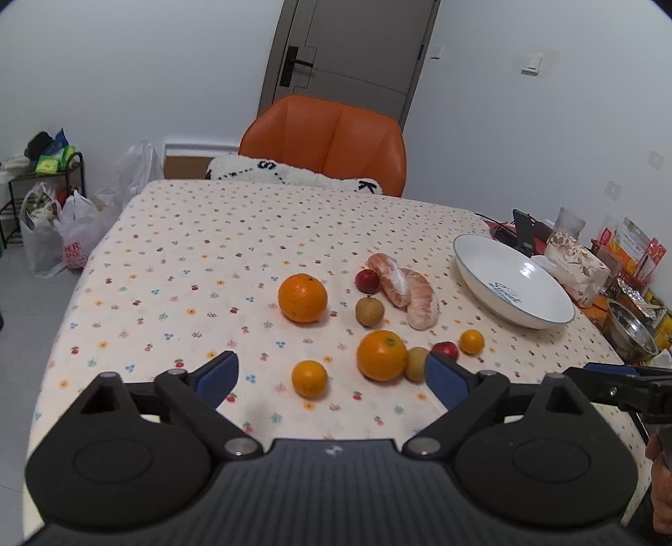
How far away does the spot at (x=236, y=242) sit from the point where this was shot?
approx. 13.7 inches
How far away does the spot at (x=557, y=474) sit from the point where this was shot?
approx. 1.6 inches
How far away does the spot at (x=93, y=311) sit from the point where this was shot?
approx. 8.1 inches
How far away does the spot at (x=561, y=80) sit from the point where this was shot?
approx. 29.7 inches
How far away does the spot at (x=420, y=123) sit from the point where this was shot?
approx. 63.1 inches
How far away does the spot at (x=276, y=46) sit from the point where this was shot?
approx. 49.9 inches
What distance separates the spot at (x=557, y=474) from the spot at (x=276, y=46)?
approx. 70.2 inches
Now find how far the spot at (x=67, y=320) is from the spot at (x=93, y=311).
approx. 1.1 inches
